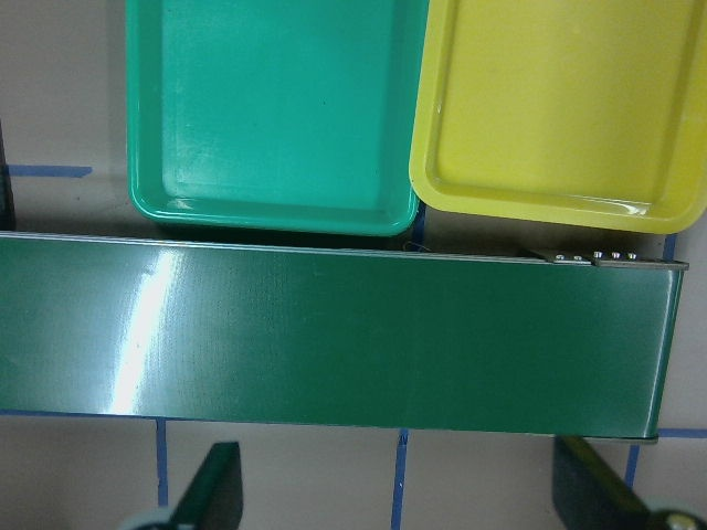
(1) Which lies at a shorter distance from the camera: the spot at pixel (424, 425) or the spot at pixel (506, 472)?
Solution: The spot at pixel (424, 425)
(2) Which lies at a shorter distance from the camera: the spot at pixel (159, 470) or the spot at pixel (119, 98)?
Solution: The spot at pixel (119, 98)
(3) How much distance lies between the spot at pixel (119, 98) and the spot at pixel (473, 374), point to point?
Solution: 0.388 meters
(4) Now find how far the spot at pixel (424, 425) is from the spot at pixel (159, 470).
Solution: 0.283 meters
